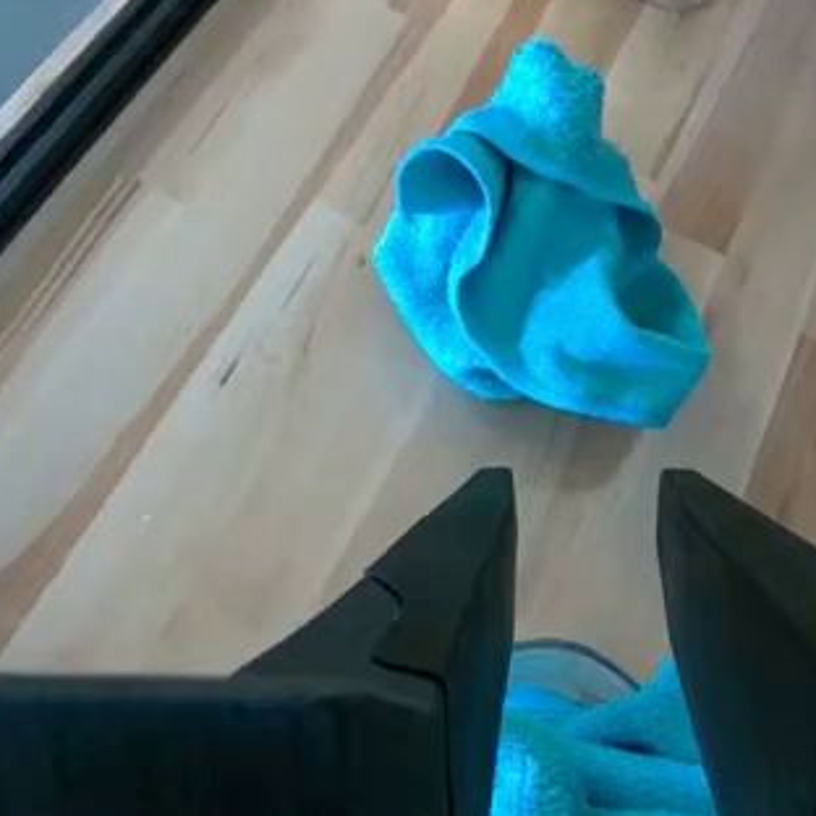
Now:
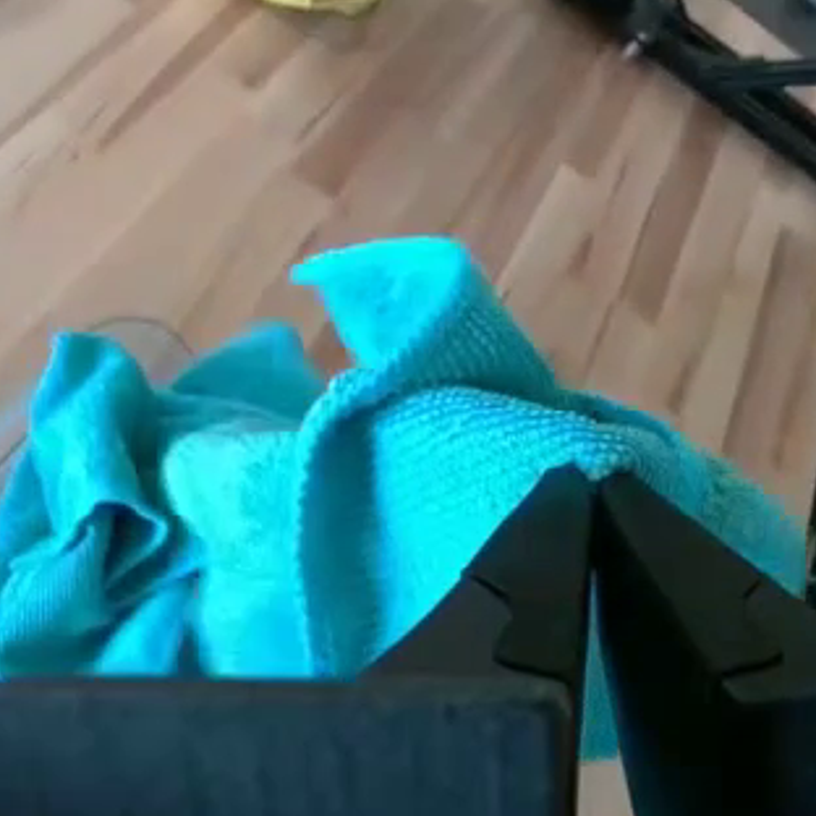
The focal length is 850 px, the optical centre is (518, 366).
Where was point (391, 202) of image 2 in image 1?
[808, 240]
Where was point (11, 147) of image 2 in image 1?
[280, 267]
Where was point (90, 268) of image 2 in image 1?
[408, 437]
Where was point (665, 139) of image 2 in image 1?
out of view
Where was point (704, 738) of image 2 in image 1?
on the gripper
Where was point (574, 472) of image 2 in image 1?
on the gripper
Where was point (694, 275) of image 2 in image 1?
out of view
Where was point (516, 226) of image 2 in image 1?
out of view
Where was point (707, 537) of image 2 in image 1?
on the gripper
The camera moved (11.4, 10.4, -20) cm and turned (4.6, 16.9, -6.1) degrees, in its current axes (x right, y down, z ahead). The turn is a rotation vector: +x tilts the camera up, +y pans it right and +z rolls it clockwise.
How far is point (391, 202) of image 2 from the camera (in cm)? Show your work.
In image 1: (808, 240)
Lens distortion: small
With the camera's turn undone = (808, 240) rotated by (-4.6, -16.9, 6.1) degrees = (553, 331)
Shift in x = 553 − 391 = 162 px
Pixels from centre = 553 − 518 = 35 px
Depth = (focal length × move right − pixels from centre × move ahead) / shift = (850 × 11.4 − 35 × (-20)) / 162 = (9690 − (-700)) / 162 = 10390 / 162 = 64.1 cm
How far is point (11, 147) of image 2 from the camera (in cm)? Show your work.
In image 1: (280, 267)
Lens distortion: small
With the camera's turn undone = (280, 267) rotated by (-4.6, -16.9, 6.1) degrees = (-10, 285)
Shift in y = 285 − 147 = 138 px
Pixels from centre = 285 − 366 = -81 px
Depth = (focal length × move down − pixels from centre × move ahead) / shift = (850 × 10.4 − (-81) × (-20)) / 138 = (8840 − 1620) / 138 = 7220 / 138 = 52.3 cm
